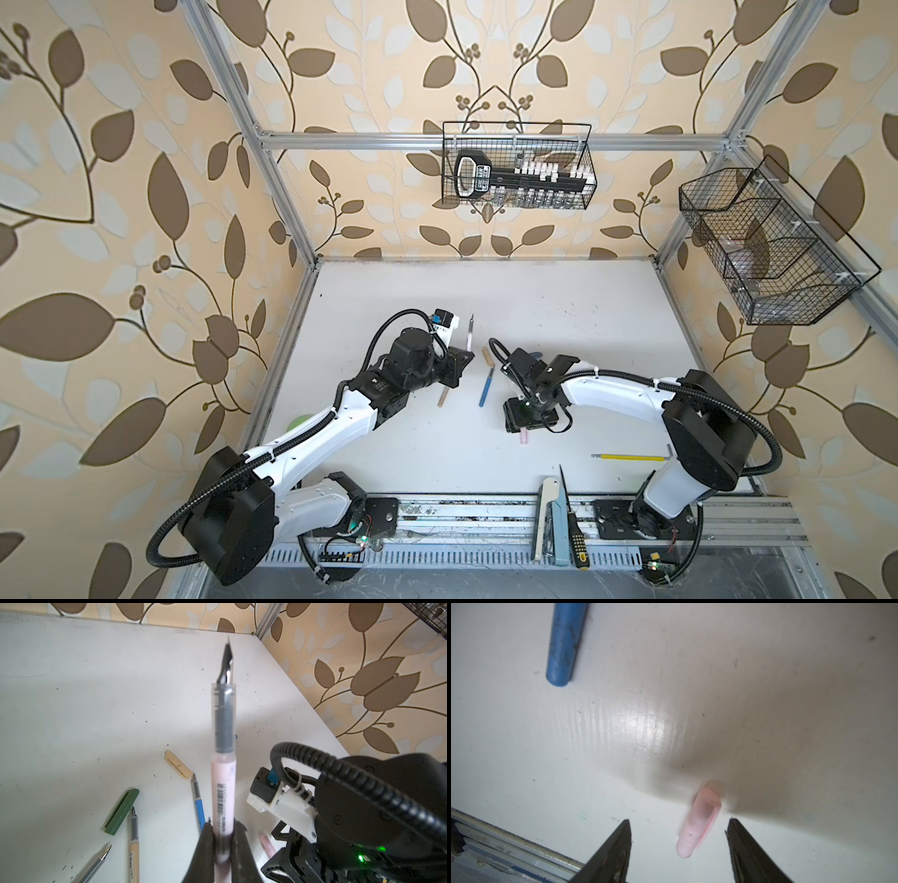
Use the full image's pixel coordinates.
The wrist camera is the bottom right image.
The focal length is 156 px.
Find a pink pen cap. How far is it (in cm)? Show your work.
Position in the image: (698, 821)
Edge pixels: (687, 818), (710, 829)
Span in the image = sqrt((710 - 687)^2 + (829 - 818)^2) = 25 px
Real span ≈ 1.7 cm
Distance = focal length * real span / span in the image = 156 * 1.7 / 25 = 10.6 cm
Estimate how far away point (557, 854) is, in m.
0.183
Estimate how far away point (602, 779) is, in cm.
11.6
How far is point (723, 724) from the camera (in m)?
0.082
